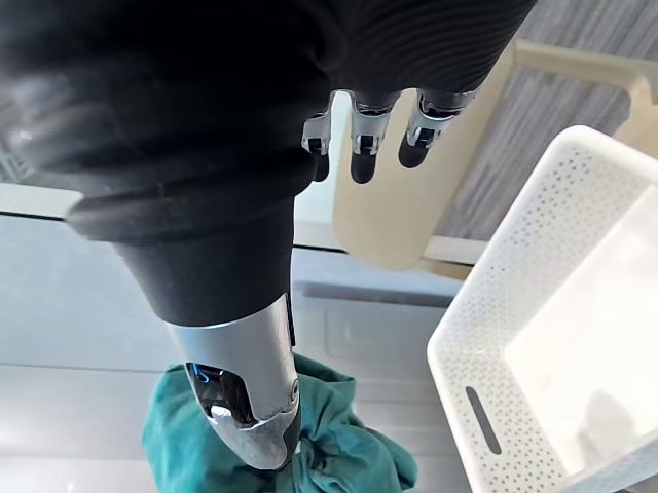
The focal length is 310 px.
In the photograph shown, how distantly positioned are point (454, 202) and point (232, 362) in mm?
510

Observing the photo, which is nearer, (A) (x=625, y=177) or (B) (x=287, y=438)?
(B) (x=287, y=438)

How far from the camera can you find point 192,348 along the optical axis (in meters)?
0.075

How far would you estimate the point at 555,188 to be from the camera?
0.353m

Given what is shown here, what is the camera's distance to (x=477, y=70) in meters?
0.088

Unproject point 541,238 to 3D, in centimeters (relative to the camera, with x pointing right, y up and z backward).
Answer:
(28.1, 2.4, -39.5)

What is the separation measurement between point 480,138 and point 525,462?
439 mm

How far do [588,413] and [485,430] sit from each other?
125 millimetres

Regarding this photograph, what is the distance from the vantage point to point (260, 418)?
9.7 cm

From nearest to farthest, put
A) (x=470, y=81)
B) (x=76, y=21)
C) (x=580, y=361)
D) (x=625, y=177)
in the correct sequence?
(x=76, y=21)
(x=470, y=81)
(x=625, y=177)
(x=580, y=361)

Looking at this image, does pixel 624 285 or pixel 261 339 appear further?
pixel 624 285

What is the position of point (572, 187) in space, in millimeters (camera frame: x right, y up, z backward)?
(283, 79, -348)

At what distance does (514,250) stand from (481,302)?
0.095 meters

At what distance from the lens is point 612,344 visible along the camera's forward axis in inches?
14.69

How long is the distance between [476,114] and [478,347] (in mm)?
356

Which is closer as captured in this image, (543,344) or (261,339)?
(261,339)

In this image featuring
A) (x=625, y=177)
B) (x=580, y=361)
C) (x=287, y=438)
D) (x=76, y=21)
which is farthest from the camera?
(x=580, y=361)

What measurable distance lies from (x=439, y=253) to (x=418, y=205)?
11.0 cm

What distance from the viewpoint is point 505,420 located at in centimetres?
44.0

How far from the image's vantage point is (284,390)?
9.6cm

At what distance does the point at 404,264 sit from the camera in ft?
1.963

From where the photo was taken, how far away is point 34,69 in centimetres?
4.1

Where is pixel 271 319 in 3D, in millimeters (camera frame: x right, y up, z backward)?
(-12, -15, -78)
